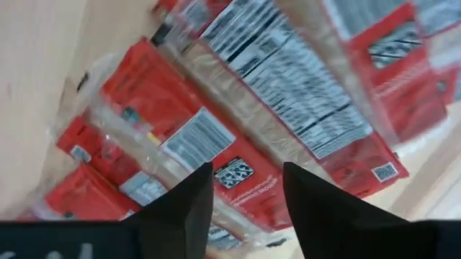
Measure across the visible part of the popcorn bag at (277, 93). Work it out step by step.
True size ≈ 5.8 cm
Edge pixels: (243, 128), (317, 54)
Size in the image = sqrt((317 - 243)^2 + (128 - 54)^2) = 105 px
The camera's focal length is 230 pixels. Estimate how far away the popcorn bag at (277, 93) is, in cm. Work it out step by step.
Distance = focal length * true size / size in the image = 230 * 5.8 / 105 = 12.7 cm
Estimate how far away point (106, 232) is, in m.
0.035
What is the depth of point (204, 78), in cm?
13.2
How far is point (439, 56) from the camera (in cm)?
16.2
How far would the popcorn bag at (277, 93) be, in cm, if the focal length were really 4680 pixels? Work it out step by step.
Distance = focal length * true size / size in the image = 4680 * 5.8 / 105 = 258.5 cm
